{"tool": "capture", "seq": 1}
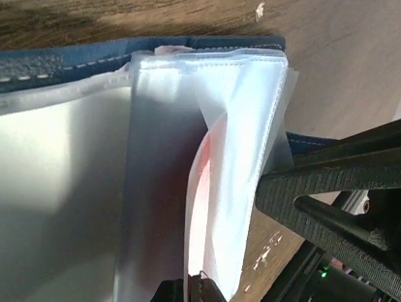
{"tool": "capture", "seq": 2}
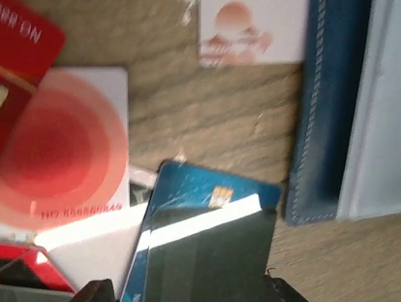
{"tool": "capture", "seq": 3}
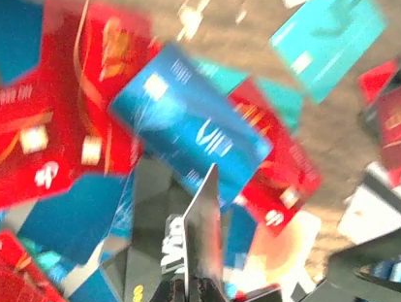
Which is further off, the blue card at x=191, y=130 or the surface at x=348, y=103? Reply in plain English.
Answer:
Comparing the blue card at x=191, y=130 with the surface at x=348, y=103, the object at greater depth is the surface at x=348, y=103.
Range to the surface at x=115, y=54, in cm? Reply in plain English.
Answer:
The z-distance from the camera to the surface at x=115, y=54 is 19.5 centimetres.
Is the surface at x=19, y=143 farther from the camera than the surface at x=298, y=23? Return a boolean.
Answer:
false
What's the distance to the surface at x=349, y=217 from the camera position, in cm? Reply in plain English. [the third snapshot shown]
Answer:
The distance between the lens and the surface at x=349, y=217 is 26.3 centimetres.
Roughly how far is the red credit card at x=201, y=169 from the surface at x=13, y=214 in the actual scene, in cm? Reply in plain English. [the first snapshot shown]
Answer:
distance from the red credit card at x=201, y=169 to the surface at x=13, y=214 is roughly 5.8 centimetres
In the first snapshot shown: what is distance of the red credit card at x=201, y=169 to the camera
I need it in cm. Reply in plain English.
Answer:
The red credit card at x=201, y=169 is at a depth of 11.2 centimetres.
